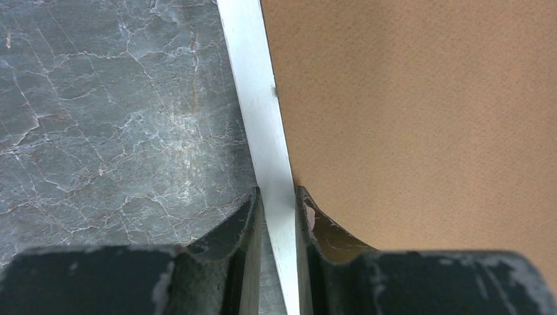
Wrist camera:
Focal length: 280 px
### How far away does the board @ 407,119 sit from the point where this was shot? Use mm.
153 mm

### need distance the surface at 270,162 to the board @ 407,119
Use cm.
8 cm

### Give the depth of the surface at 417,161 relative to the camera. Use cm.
16 cm

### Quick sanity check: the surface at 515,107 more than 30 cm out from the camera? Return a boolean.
false

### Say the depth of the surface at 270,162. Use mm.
156 mm

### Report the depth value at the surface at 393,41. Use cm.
14 cm

